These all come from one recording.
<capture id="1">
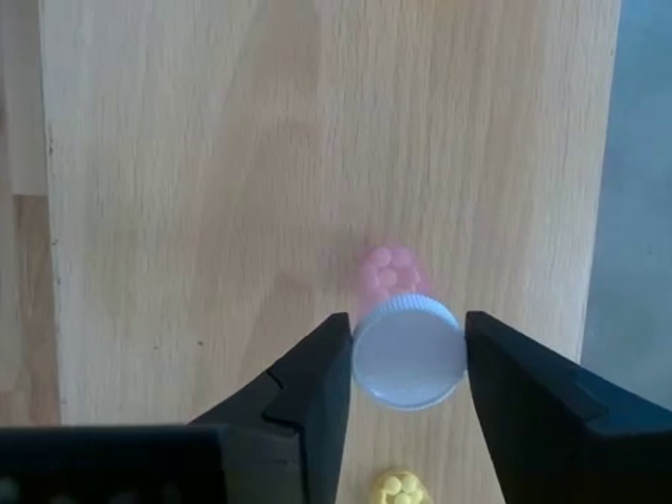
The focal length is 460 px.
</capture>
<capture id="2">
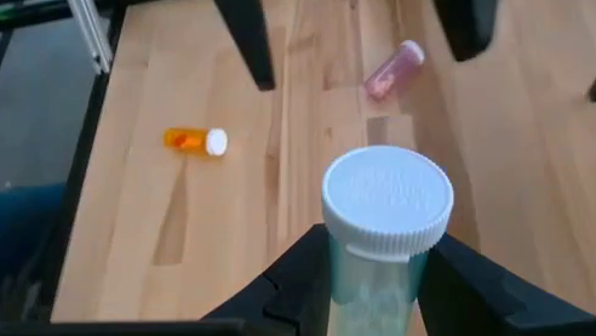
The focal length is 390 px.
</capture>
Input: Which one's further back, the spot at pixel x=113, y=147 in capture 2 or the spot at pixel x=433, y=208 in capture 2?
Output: The spot at pixel x=113, y=147 in capture 2
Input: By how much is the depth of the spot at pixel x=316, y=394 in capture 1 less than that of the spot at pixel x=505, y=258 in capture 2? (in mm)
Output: 229 millimetres
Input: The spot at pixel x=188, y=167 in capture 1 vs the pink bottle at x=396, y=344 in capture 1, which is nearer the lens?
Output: The pink bottle at x=396, y=344 in capture 1
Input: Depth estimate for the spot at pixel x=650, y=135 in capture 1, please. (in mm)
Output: 1243 millimetres
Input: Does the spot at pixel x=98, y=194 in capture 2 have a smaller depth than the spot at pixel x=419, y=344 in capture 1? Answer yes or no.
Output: No
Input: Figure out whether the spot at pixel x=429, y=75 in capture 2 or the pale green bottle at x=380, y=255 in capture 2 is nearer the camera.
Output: The pale green bottle at x=380, y=255 in capture 2
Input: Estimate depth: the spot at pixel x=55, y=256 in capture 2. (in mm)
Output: 425 millimetres
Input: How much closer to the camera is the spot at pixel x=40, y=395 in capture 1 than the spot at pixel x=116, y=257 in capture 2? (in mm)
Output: 114 millimetres
